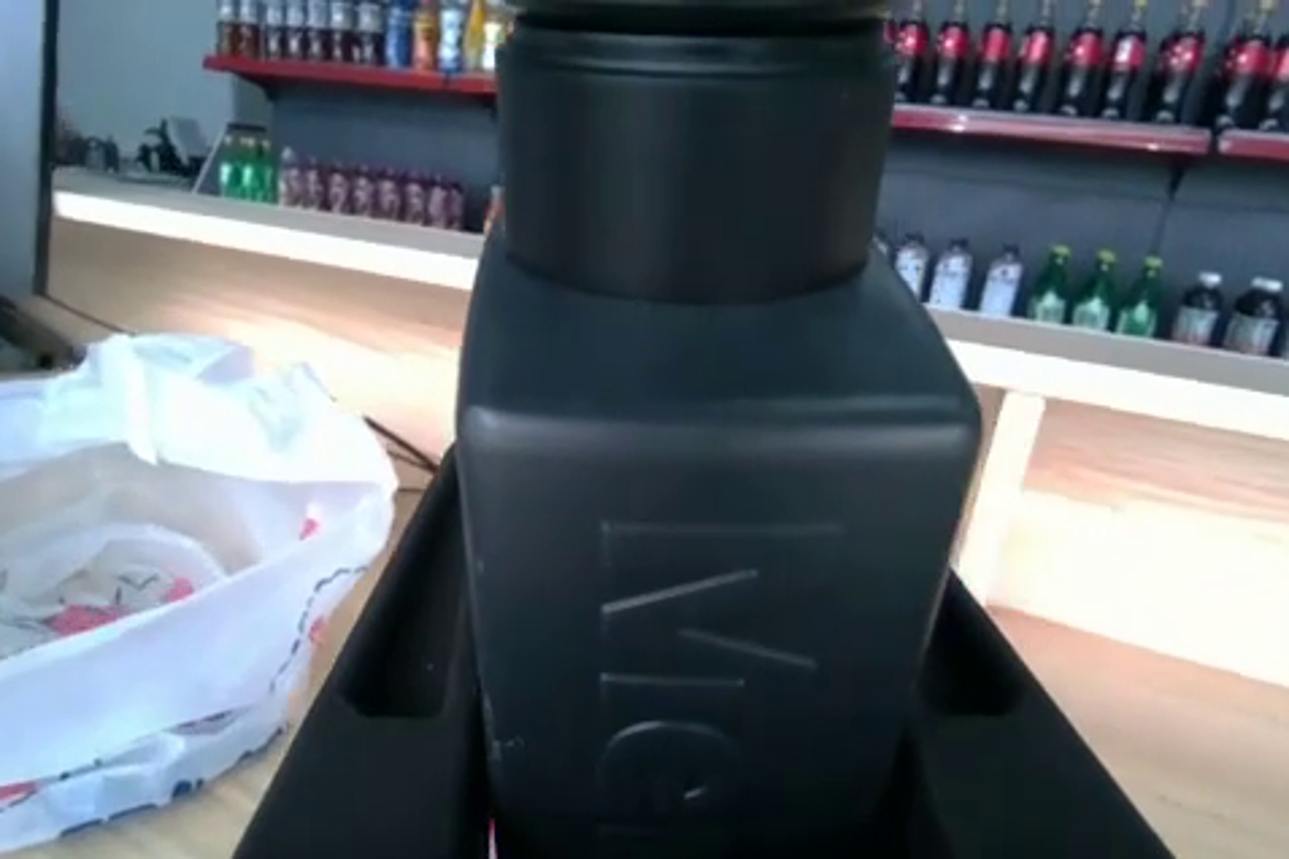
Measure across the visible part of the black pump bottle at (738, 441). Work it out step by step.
Actual span ~ 3.5 cm
Edges: (460, 441), (976, 441)
Apparent span = 976 - 460 = 516 px
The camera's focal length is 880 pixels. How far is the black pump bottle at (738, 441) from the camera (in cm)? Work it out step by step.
Distance from the camera = focal length * actual span / apparent span = 880 * 3.5 / 516 = 6.0 cm
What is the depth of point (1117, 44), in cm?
153.0
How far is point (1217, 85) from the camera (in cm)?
150.0
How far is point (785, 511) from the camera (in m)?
0.062
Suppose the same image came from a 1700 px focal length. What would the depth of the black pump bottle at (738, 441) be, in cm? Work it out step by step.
Distance from the camera = focal length * actual span / apparent span = 1700 * 3.5 / 516 = 11.5 cm
